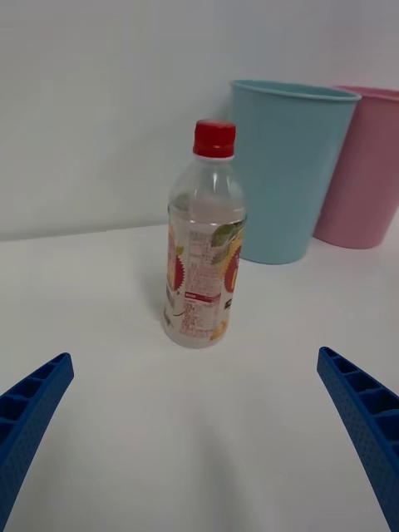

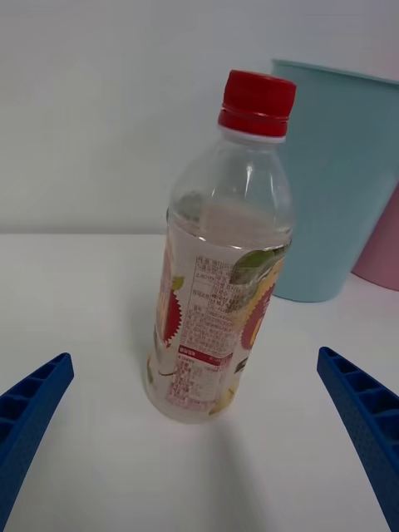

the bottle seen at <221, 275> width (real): 2.4 inches.
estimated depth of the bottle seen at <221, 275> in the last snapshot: 6.2 inches.
